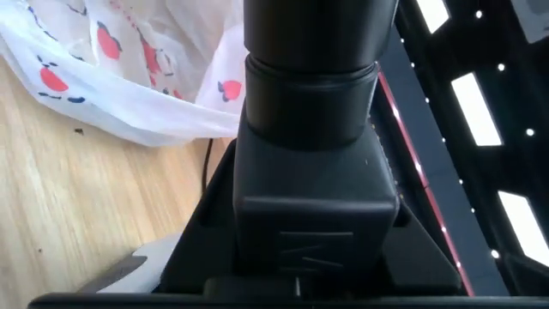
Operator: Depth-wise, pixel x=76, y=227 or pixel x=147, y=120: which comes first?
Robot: Pixel x=76, y=227
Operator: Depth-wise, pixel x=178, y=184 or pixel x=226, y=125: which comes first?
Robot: Pixel x=226, y=125
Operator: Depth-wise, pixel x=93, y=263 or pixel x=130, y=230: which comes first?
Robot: Pixel x=93, y=263
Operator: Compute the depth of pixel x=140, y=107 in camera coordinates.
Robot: 206 mm
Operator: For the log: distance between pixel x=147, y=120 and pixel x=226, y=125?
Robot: 65 mm
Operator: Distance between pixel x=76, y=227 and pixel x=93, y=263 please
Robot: 25 mm
